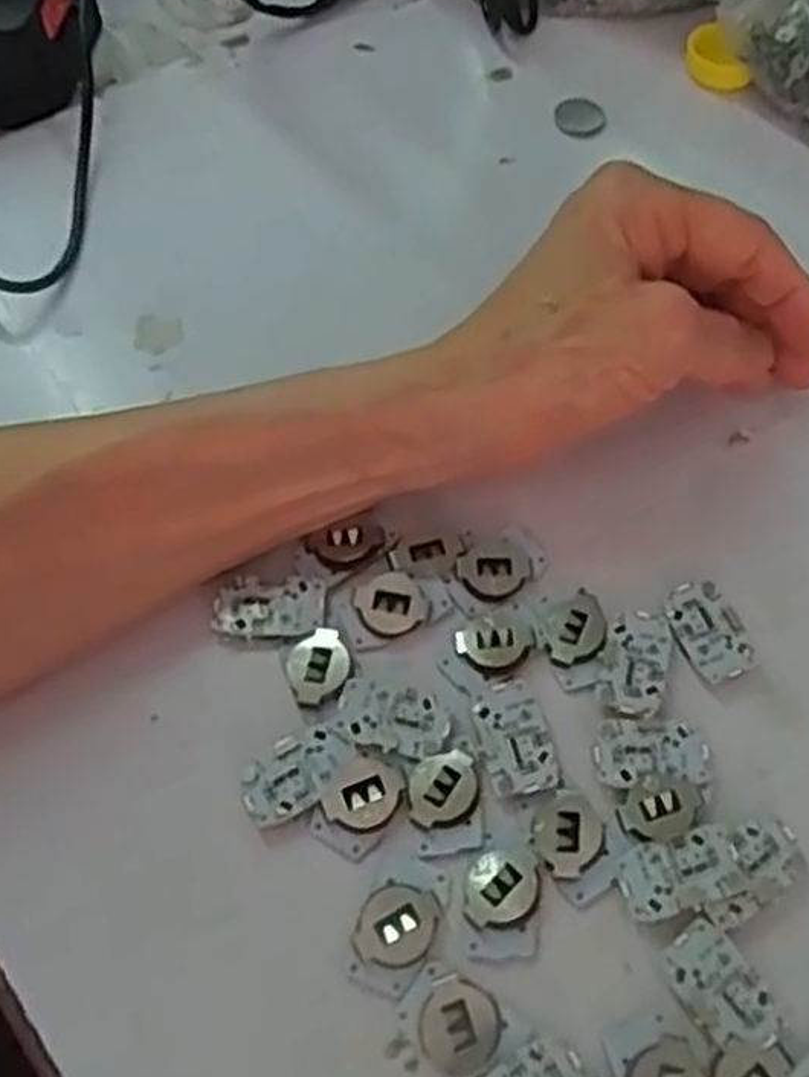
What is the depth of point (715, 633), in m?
0.294
